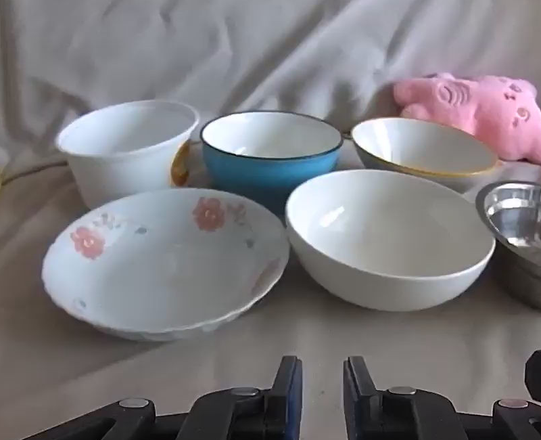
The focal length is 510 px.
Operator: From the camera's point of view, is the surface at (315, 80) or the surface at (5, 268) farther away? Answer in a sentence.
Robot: Of the pair the surface at (5, 268) and the surface at (315, 80), the one farther out is the surface at (315, 80).
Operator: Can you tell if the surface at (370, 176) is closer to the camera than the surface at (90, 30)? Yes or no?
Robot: Yes
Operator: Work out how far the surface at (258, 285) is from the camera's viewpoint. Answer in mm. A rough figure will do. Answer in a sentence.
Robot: Measured from the camera, the surface at (258, 285) is 367 mm away.
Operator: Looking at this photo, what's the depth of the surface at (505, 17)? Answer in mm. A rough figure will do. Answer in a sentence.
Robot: From the lens, the surface at (505, 17) is about 703 mm away.
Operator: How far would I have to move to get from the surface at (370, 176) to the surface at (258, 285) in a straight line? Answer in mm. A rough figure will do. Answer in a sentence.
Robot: The segment joining the surface at (370, 176) and the surface at (258, 285) has a length of 149 mm.
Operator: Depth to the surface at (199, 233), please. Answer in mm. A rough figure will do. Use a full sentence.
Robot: The distance between the camera and the surface at (199, 233) comes out to 439 mm.
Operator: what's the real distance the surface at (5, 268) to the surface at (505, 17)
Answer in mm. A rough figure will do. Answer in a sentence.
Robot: The distance from the surface at (5, 268) to the surface at (505, 17) is 768 mm.
